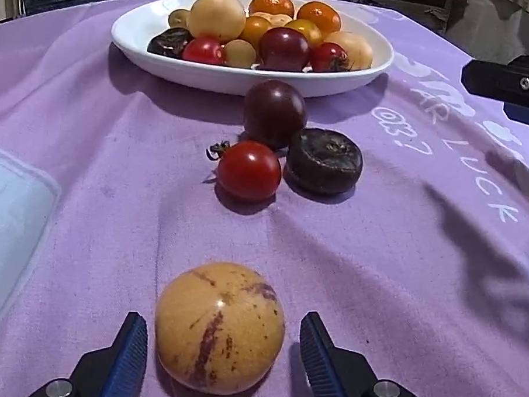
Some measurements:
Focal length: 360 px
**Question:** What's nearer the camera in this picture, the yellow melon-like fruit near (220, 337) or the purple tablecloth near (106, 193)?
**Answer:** The yellow melon-like fruit.

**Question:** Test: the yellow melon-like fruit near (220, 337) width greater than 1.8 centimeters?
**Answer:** Yes.

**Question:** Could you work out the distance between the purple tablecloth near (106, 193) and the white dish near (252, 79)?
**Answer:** Approximately 11.2 centimeters.

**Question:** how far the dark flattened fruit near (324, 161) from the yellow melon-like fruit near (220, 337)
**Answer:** Approximately 11.1 centimeters.

